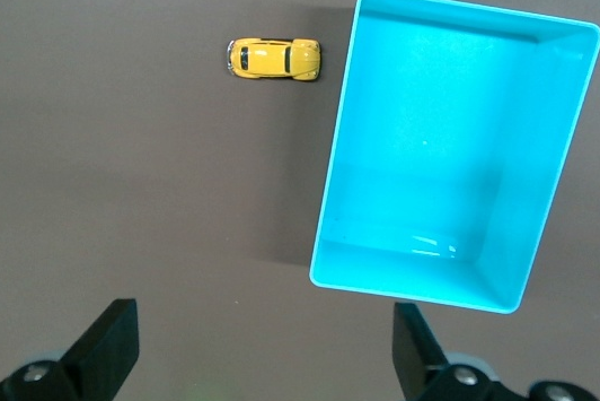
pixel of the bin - (430, 140)
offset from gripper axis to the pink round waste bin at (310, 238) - Not found.
